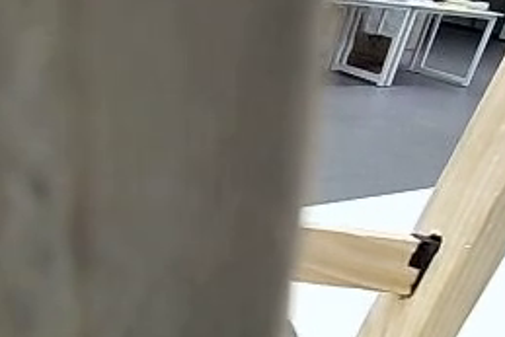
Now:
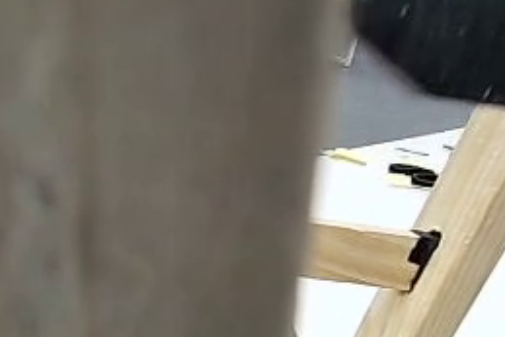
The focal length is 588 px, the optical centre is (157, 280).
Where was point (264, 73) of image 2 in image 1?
on the gripper
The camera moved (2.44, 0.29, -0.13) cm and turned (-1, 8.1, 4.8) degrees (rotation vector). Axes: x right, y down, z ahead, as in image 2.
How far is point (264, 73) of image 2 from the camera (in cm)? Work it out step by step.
Same point in image 1: it moves with the camera, so can't triangulate
Depth by eye ≈ 3.9 cm
